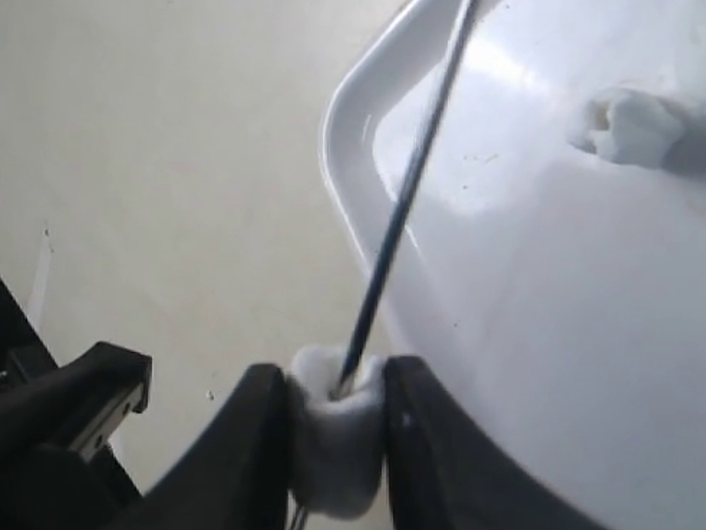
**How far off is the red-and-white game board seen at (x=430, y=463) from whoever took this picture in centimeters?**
Not in view.

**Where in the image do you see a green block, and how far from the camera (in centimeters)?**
Not in view.

**Where in the image do you see the tray, and how far from the camera (in centimeters)?**
(x=561, y=339), 20.0 cm

**Which is closer to the camera if you compare the spot at (x=396, y=79) and the spot at (x=632, y=217)?**
spot at (x=632, y=217)

